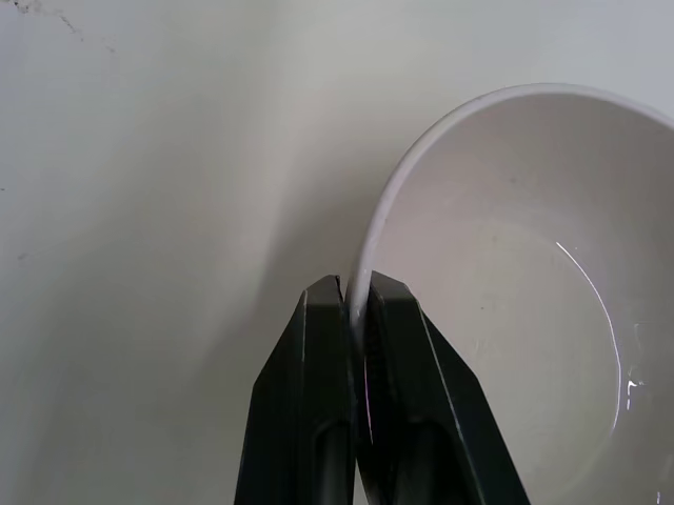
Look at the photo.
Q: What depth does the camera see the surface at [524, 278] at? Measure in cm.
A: 13.6cm.
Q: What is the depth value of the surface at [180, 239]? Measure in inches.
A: 5.1in.
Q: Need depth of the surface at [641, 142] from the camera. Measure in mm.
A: 110mm.
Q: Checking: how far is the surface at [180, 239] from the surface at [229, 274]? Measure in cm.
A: 1.8cm.
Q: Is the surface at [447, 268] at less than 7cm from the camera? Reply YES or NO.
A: NO.
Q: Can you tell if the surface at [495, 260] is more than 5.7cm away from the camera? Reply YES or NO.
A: YES.
